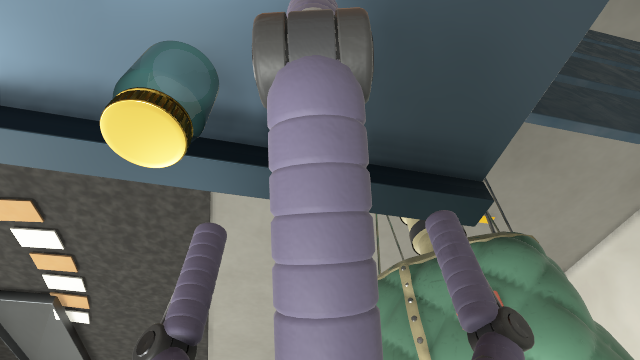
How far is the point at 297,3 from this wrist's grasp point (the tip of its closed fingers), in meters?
0.066

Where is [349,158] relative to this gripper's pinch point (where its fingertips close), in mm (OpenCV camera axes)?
(3, 0, -90)

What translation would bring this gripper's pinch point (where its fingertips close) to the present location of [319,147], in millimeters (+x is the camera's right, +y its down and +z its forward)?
(-1, -1, -91)

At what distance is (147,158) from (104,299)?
2.390 m

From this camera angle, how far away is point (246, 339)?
2574 millimetres

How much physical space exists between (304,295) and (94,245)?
212.9 cm

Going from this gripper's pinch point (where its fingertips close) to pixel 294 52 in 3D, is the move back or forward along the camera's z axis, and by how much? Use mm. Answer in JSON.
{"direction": "back", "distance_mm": 88}

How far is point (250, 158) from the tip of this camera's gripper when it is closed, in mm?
183

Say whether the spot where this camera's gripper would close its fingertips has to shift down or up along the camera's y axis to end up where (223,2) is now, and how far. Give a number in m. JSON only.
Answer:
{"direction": "up", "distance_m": 0.121}

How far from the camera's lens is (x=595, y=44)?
861mm

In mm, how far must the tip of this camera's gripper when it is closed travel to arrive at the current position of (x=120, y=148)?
153

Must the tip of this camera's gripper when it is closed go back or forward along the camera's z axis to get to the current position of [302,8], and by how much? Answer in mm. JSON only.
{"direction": "back", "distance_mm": 59}

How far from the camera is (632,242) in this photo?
174.7cm

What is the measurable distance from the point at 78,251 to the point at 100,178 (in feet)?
1.958

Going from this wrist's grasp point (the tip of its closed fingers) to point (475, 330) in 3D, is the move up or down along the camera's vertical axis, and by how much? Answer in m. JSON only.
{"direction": "down", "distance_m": 0.053}

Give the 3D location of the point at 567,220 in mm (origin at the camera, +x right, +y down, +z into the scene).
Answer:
(1279, 209, 1782)

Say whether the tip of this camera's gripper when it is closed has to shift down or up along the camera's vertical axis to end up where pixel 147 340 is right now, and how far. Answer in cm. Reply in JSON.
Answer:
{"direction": "down", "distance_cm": 5.5}

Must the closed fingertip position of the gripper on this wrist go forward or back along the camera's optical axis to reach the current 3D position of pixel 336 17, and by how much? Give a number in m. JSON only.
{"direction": "back", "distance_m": 0.085}

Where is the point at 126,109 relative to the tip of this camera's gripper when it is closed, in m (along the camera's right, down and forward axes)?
(-0.113, -0.038, 0.066)

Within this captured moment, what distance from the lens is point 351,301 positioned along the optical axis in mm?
39
